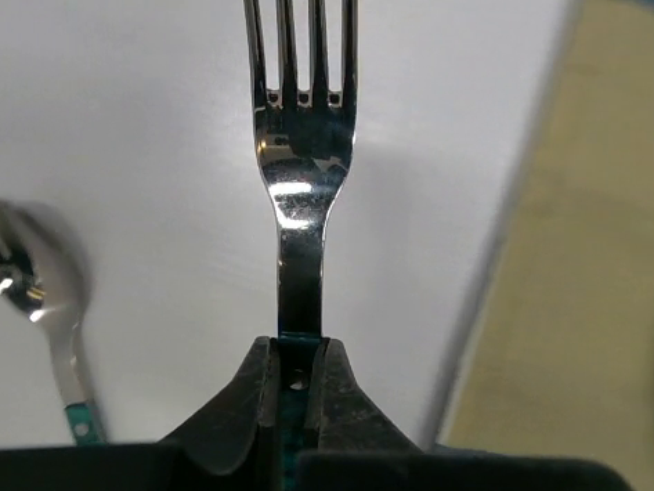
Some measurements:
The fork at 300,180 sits 0.128m from the camera.
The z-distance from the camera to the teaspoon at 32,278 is 0.229m.
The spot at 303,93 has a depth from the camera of 0.128m.
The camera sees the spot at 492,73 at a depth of 0.222m.
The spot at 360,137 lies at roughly 0.228m from the camera.
